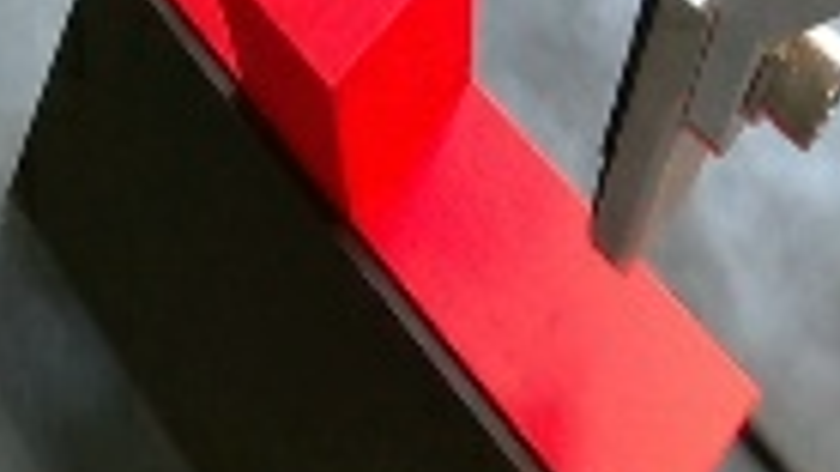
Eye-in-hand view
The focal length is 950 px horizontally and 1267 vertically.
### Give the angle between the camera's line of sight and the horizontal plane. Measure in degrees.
23°

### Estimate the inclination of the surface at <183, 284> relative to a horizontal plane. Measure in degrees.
90°

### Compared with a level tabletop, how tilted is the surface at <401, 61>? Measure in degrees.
89°

